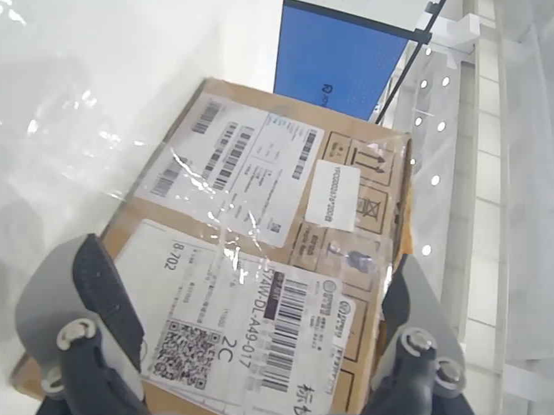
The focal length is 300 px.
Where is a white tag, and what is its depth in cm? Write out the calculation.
Position in the image: (334, 188)
Edge pixels: (310, 190), (357, 200)
Size in the image = √((357 - 310)² + (200 - 190)²) = 48 px
True size ≈ 3.0 cm
Distance from the camera = focal length · true size / size in the image = 300 · 3.0 / 48 = 18.8 cm
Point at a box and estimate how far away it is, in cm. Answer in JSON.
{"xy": [234, 263], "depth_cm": 16.7}
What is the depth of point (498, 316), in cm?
483.2
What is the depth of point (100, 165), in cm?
14.8
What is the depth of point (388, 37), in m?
1.963
